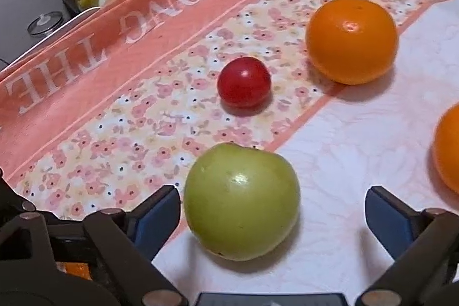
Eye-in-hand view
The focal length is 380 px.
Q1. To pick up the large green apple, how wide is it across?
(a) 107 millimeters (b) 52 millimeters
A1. (b)

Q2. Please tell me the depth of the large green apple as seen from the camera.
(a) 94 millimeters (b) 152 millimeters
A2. (b)

